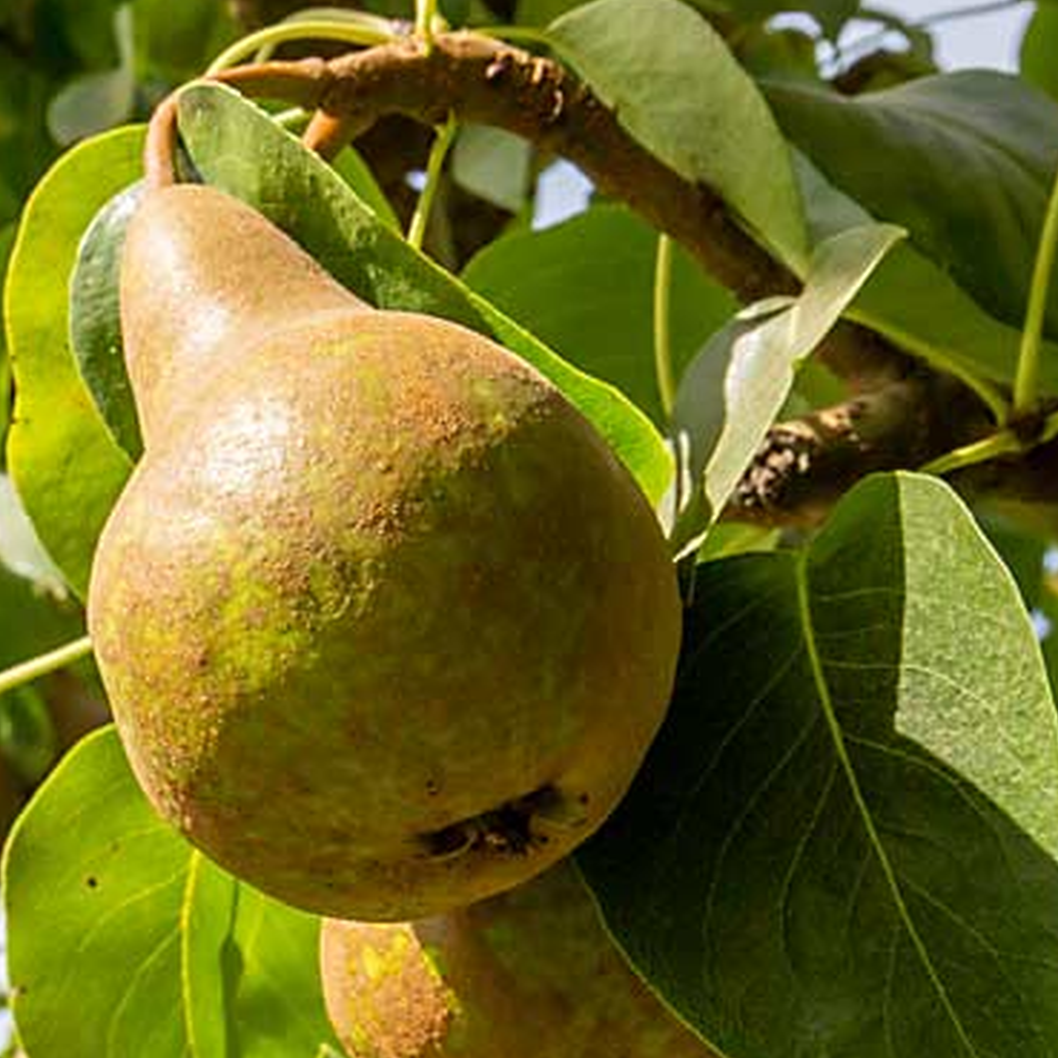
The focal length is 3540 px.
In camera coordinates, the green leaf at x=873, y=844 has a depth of 43 cm.
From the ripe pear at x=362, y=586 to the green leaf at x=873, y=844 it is 8 cm.
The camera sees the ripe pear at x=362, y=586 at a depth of 40 cm.
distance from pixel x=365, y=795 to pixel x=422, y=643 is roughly 2 cm
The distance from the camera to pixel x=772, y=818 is 44 cm.
